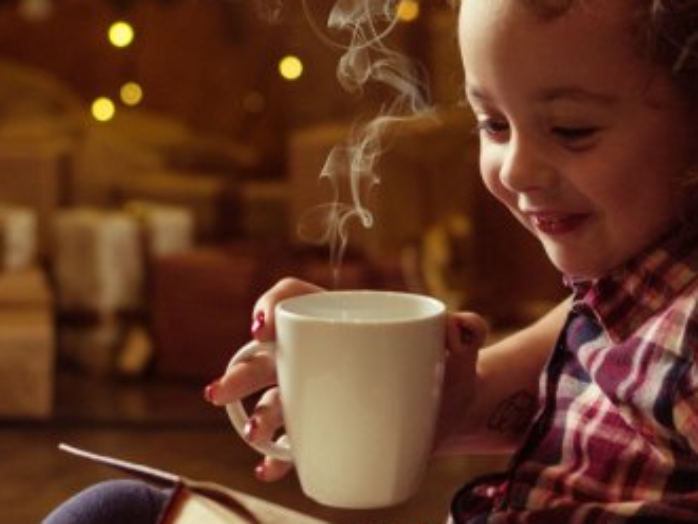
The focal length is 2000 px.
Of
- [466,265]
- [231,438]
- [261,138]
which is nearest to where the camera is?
[231,438]

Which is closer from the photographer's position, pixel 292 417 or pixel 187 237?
pixel 292 417

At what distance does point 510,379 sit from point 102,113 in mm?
2392

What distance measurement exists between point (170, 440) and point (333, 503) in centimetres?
144

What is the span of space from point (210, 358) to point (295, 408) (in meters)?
1.71

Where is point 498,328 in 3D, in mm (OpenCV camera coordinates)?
(215, 96, 2882)

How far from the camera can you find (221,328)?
9.15 ft

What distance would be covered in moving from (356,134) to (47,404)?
621 millimetres

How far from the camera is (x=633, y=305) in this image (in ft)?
3.54

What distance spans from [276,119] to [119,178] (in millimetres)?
667

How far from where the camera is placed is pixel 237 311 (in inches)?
109

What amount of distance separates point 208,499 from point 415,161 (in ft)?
7.17

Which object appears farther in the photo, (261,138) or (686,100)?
(261,138)

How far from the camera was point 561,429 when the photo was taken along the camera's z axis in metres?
1.08

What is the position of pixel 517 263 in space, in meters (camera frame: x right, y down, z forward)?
(0.28, 0.00, 3.30)

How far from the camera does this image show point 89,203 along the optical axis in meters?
3.01

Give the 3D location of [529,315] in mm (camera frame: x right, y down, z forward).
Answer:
(267, 80, 2951)

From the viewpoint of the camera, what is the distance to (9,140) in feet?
9.80

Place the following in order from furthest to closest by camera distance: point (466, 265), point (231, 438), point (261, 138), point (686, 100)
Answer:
point (261, 138)
point (466, 265)
point (231, 438)
point (686, 100)

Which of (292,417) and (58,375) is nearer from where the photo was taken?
(292,417)

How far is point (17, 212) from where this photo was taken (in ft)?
9.37

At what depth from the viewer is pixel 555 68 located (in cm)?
106

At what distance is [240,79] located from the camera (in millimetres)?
3683
